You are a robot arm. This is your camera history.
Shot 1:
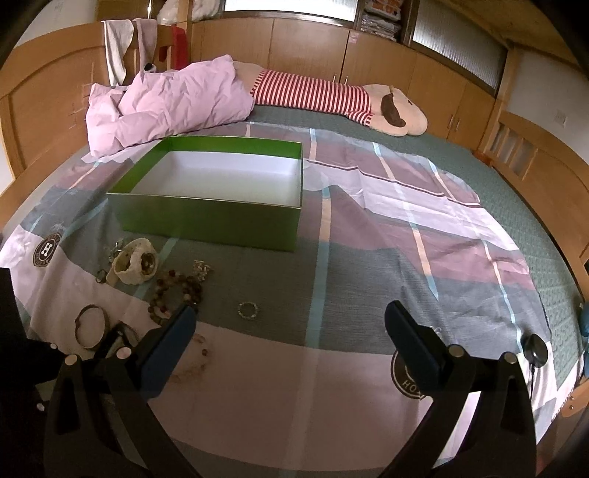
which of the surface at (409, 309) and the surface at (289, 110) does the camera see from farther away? the surface at (289, 110)
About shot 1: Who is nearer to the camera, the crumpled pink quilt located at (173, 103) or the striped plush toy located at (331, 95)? That would be the crumpled pink quilt.
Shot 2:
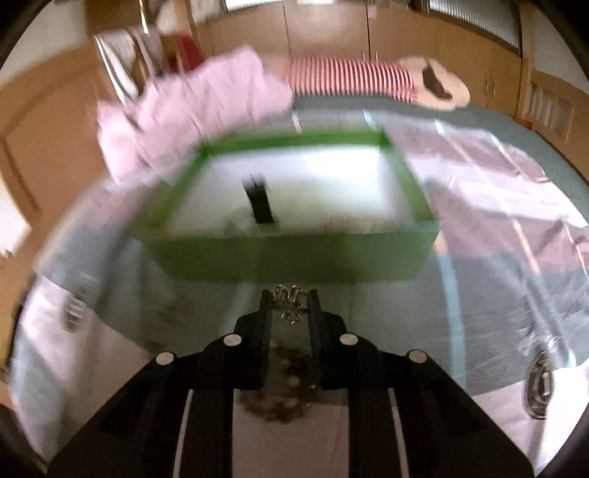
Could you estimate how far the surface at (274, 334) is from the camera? 7.1 inches from the camera.
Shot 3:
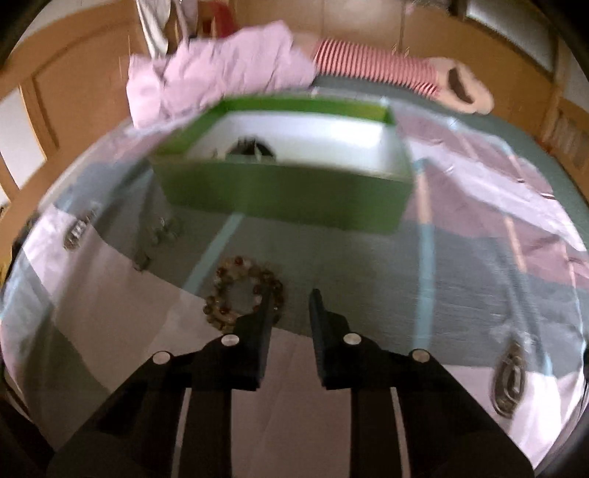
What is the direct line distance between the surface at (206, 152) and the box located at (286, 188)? Just about 6.9 inches.
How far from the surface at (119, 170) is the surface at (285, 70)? Around 18.8 inches.
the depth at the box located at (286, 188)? 8.0 inches or so.
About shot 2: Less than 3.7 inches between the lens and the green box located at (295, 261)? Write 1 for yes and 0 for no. 0
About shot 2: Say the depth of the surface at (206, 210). Close to 12.0 inches.
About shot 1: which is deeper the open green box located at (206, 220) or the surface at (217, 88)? The surface at (217, 88) is the farther one.
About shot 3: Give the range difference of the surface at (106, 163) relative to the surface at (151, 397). Roughly 12.3 inches farther from the camera.
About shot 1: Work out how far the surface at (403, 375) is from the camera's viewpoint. Maybe 7.5 inches.
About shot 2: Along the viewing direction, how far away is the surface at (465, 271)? 7.5 inches or so.
